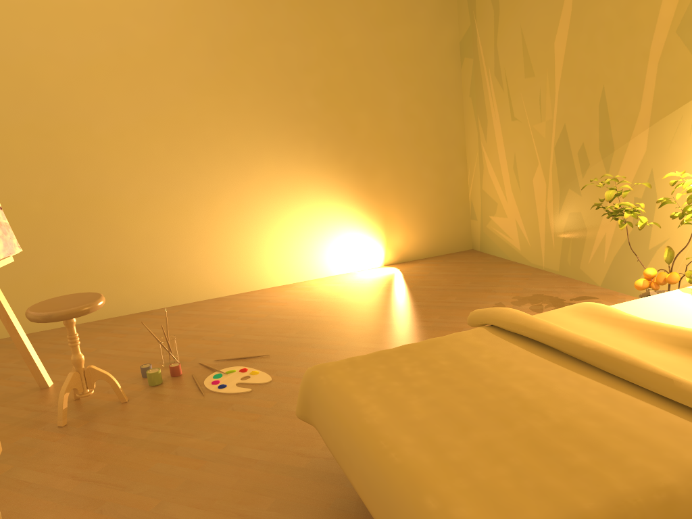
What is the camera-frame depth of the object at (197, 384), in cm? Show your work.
Edges: (192, 374), (204, 396)
Physical size across the view ≈ 13.0 cm
Apparent size = √((204 - 192)² + (396 - 374)²) = 25 px
Focal length ≈ 600 px
Depth = focal length · physical size / apparent size = 600 · 13.0 / 25 = 312.0 cm
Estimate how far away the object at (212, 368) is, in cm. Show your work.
Edges: (198, 363), (226, 374)
Physical size across the view ≈ 16.3 cm
Apparent size = √((226 - 198)² + (374 - 363)²) = 30 px
Depth = focal length · physical size / apparent size = 600 · 16.3 / 30 = 326.0 cm
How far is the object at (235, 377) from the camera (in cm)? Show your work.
Edges: (204, 380), (271, 380)
Physical size across the view ≈ 35.0 cm
Apparent size = 271 - 204 = 67 px
Depth = focal length · physical size / apparent size = 600 · 35.0 / 67 = 313.4 cm
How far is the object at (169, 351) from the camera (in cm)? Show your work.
Edges: (166, 340), (171, 366)
Physical size across the view ≈ 15.1 cm
Apparent size = √((171 - 166)² + (366 - 340)²) = 26 px
Depth = focal length · physical size / apparent size = 600 · 15.1 / 26 = 348.5 cm
